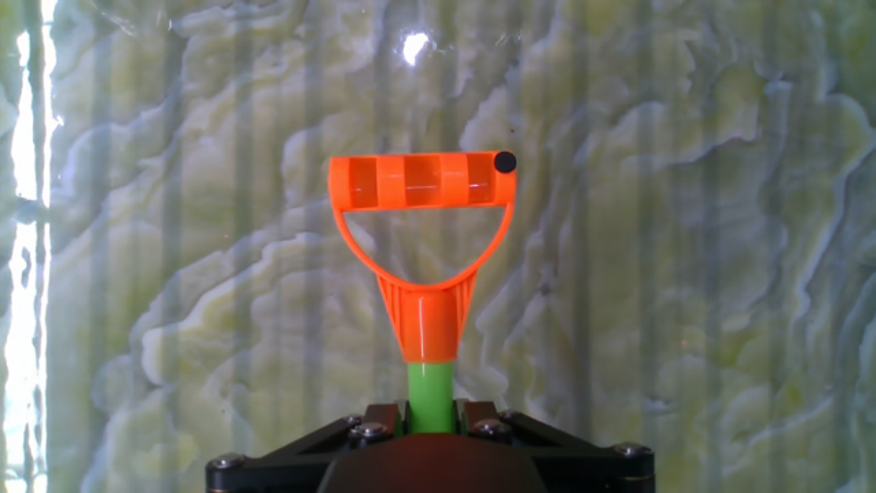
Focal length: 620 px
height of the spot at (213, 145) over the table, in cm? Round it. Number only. 0
